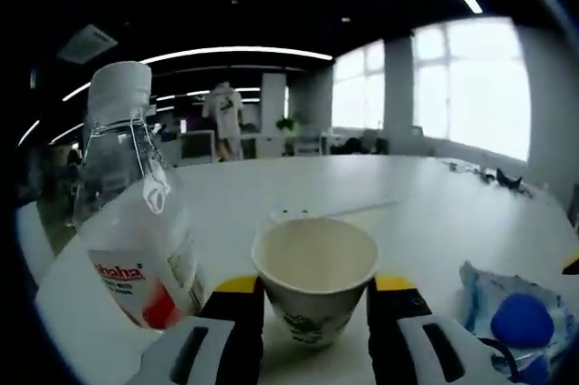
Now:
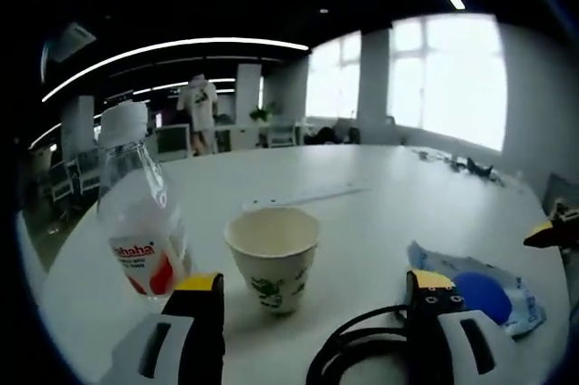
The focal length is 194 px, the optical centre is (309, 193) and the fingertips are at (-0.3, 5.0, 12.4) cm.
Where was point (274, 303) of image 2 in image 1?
[310, 339]
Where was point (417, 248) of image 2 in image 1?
[470, 269]
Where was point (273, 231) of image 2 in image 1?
[311, 250]
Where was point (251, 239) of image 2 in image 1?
[284, 261]
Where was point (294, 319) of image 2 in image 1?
[326, 359]
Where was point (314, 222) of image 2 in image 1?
[368, 239]
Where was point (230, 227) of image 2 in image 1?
[259, 243]
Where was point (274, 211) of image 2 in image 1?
[312, 223]
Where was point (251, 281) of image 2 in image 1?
[283, 315]
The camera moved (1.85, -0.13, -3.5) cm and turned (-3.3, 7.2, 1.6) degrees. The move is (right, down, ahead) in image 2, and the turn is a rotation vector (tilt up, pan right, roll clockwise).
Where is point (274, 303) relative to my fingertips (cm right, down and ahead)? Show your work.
Match in image 1: (310, 339)
Lens distortion: too large to triangulate
Depth by eye: about 13.9 cm
Right of the camera: about -2.8 cm
Down from the camera: about 9.1 cm
From the fingertips = (right, down, depth) - fingertips = (-2.8, 9.1, 13.9) - (-0.3, 5.0, 12.4) = (-2.5, 4.1, 1.5) cm
Between the fingers? no
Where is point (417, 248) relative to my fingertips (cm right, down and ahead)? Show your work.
Match in image 1: (470, 269)
Lens distortion: too large to triangulate
Depth by eye: about 19.7 cm
Right of the camera: about 12.7 cm
Down from the camera: about 6.6 cm
From the fingertips = (right, down, depth) - fingertips = (12.7, 6.6, 19.7) - (-0.3, 5.0, 12.4) = (13.0, 1.6, 7.3) cm
Between the fingers? no
